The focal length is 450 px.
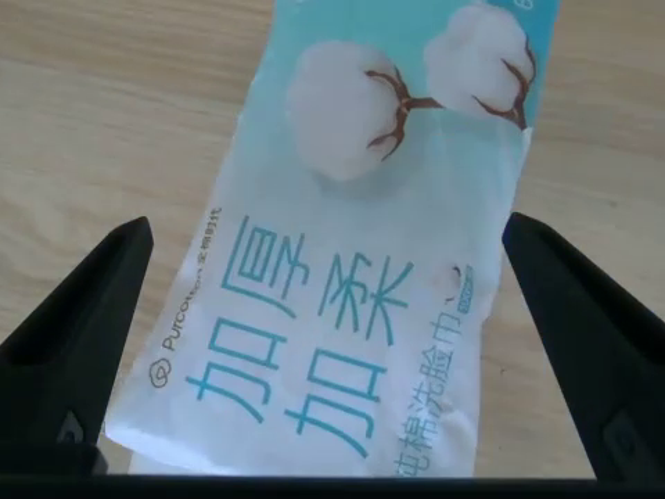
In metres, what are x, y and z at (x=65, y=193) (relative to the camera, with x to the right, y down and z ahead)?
(-0.135, -0.028, 0.220)

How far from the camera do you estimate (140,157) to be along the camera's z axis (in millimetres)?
226

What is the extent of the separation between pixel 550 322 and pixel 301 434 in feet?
0.254

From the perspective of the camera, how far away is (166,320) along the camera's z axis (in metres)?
0.141

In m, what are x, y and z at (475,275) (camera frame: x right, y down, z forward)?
(0.047, 0.008, 0.154)

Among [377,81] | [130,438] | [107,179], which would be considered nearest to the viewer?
[130,438]

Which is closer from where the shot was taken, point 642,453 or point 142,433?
point 642,453

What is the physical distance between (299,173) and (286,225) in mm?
19

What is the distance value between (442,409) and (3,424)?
11.7 cm

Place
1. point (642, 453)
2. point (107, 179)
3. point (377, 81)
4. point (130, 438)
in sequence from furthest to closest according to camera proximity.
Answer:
point (107, 179), point (377, 81), point (130, 438), point (642, 453)

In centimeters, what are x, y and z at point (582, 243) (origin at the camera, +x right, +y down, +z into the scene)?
(11.8, -0.3, 22.4)

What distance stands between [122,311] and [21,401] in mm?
35

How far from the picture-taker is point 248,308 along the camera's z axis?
144 millimetres

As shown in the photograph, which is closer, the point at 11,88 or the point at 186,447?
the point at 186,447

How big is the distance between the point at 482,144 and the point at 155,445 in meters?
0.150

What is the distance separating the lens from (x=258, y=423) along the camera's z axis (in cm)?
13.8

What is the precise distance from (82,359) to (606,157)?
25.0 cm

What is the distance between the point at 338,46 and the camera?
0.173 metres

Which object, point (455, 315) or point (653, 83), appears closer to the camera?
point (455, 315)

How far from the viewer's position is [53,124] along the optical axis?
229mm

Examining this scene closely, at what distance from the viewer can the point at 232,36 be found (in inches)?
9.64

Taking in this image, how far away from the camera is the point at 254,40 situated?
24.4 cm

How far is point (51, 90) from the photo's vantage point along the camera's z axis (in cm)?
23.4
